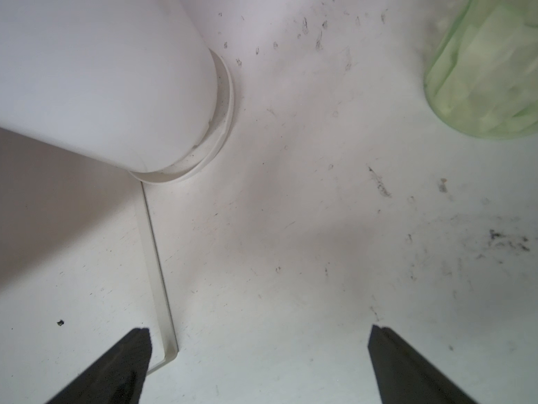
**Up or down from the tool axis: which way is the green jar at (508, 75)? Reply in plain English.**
In gripper coordinates, the vertical direction toward the green jar at (508, 75) is up.

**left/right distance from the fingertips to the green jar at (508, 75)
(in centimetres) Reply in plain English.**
The left/right gap between the gripper fingers and the green jar at (508, 75) measures 10.6 cm right.

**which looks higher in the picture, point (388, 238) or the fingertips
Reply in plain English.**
Point (388, 238) is higher in the picture.

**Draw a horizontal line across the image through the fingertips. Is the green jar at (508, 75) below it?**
No.

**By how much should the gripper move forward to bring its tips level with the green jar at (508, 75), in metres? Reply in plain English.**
The green jar at (508, 75) lies ahead of the gripper tips, along the gripper axis, by 0.051 m.

